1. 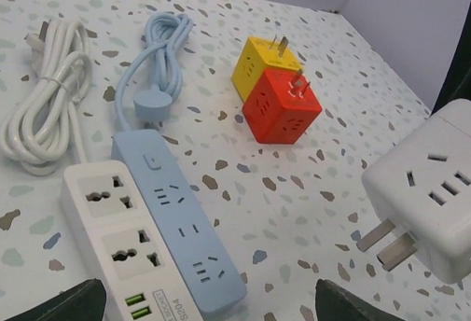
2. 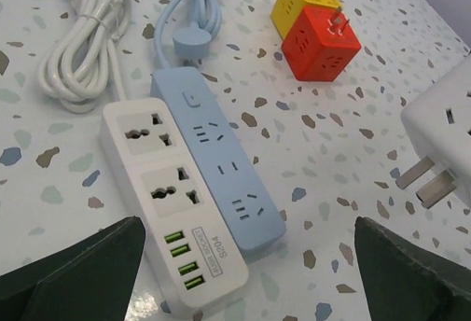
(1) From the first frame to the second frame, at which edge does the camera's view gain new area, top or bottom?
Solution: bottom
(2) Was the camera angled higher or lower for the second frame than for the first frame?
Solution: lower
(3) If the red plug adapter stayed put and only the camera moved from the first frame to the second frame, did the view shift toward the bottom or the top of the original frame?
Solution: the bottom
